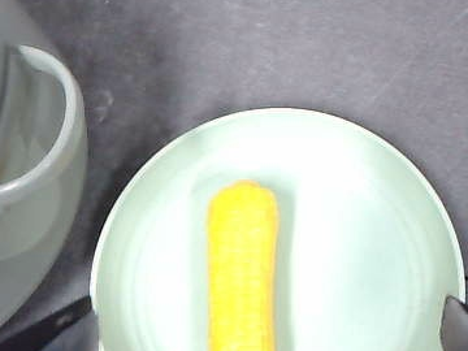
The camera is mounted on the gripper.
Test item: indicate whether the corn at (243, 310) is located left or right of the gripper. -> Left
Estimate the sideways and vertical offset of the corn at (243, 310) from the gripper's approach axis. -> Left by 0.5 inches and down by 3.5 inches
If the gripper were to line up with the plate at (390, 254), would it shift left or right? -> Right
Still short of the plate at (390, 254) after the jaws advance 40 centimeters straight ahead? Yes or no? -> No
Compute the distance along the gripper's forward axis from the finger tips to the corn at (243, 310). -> 5.6 inches
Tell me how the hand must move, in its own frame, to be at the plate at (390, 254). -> Right by 2.8 inches, down by 3.2 inches and forward by 7.4 inches
